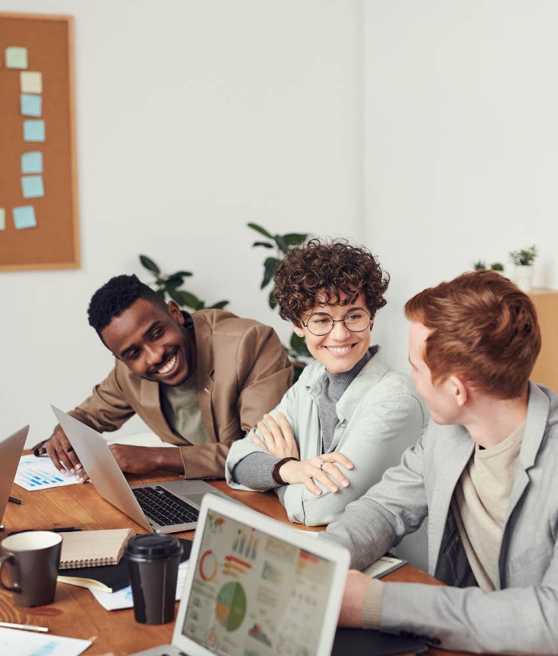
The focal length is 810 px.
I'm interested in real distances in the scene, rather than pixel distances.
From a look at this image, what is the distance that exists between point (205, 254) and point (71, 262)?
66 centimetres

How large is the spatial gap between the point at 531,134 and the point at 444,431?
1.94 metres

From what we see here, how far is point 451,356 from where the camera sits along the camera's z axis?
127 centimetres

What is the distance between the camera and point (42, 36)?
12.2 feet

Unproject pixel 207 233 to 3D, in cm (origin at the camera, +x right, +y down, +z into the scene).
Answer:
(-36, -47, 406)

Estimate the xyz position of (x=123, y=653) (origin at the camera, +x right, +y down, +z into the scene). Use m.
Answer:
(-0.21, 0.44, 1.09)

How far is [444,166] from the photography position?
3.58 m

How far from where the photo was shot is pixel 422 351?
1.32 m

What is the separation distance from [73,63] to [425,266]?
190 centimetres

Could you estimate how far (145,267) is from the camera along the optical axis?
3.84m

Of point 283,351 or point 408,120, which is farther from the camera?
point 408,120

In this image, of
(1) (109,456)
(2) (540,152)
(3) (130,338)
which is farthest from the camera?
(2) (540,152)

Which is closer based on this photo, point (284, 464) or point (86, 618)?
point (86, 618)

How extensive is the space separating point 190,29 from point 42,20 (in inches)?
27.4

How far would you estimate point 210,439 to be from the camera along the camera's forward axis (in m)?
2.43

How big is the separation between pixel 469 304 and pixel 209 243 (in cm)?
290

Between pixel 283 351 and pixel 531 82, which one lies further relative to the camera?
pixel 531 82

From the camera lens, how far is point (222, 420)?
236 centimetres

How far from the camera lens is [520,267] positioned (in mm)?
2859

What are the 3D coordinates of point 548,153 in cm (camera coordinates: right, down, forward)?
(99, -64, 295)

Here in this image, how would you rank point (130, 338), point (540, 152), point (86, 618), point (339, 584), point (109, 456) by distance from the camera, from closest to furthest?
point (339, 584) < point (86, 618) < point (109, 456) < point (130, 338) < point (540, 152)

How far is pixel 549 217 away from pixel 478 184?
482 mm

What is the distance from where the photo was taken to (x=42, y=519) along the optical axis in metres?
1.71
